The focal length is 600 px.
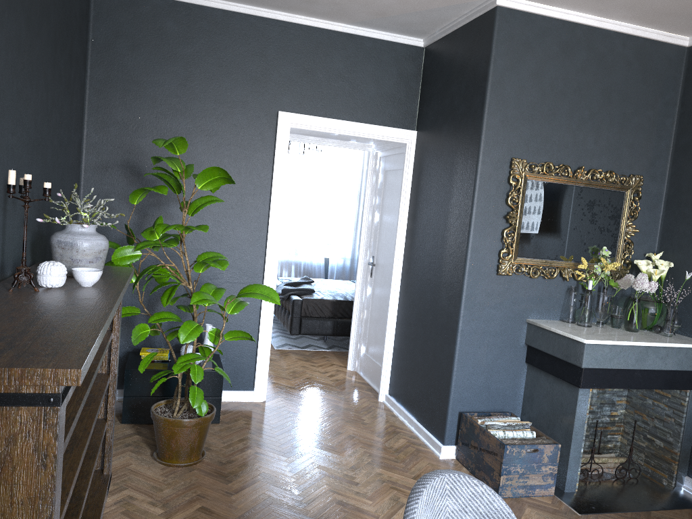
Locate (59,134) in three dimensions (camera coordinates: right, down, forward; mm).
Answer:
(-1628, -764, 3409)

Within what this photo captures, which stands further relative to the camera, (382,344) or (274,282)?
(382,344)

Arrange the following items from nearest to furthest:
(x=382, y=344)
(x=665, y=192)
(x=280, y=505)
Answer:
(x=280, y=505) → (x=665, y=192) → (x=382, y=344)

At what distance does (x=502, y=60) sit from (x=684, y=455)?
281cm

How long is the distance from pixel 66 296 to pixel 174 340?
2459 mm

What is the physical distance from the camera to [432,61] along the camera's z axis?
4.67 meters

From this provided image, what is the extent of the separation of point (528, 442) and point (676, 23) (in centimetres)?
286

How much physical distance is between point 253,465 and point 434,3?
3.19 meters

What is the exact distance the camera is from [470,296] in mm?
3950

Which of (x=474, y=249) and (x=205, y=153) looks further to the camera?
(x=205, y=153)

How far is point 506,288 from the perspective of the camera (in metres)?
4.02

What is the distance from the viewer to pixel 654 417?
4093 millimetres

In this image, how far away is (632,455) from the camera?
14.0ft

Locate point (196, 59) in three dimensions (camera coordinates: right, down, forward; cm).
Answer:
(-109, -153, 437)

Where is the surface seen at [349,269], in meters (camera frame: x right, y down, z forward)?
(0.05, 0.00, 9.68)

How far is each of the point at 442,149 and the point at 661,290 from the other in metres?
1.78

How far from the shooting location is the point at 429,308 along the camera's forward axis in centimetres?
441

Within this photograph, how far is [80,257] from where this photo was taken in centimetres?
260

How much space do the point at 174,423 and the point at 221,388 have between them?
78 centimetres

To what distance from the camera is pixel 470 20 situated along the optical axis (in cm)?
408

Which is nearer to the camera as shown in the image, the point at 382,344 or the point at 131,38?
the point at 131,38

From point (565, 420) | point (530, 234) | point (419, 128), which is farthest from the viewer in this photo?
point (419, 128)

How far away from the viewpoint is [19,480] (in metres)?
1.37
